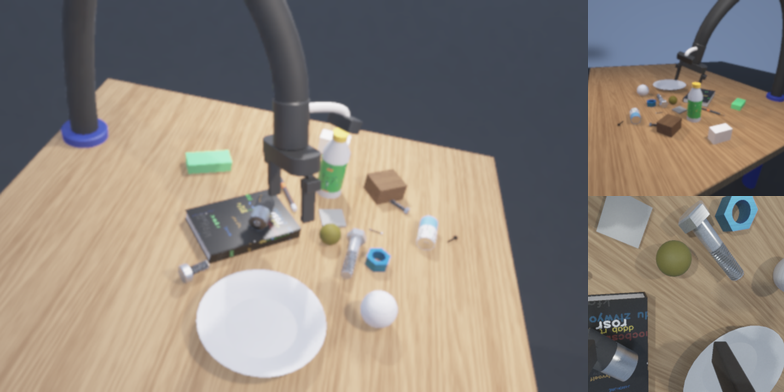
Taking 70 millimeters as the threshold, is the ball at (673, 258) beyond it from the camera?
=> Yep.
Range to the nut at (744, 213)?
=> 212 millimeters.
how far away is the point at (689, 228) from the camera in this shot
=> 179 millimeters.
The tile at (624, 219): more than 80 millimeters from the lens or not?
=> Yep.
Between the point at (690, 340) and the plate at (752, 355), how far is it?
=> 129 millimeters.
